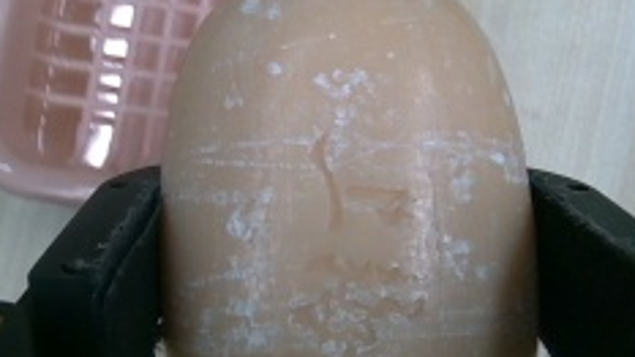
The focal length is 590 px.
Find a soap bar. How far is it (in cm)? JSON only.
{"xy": [350, 314], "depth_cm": 7.2}
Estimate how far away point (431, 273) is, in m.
0.073
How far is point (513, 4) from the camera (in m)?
0.177
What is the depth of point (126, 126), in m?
0.159
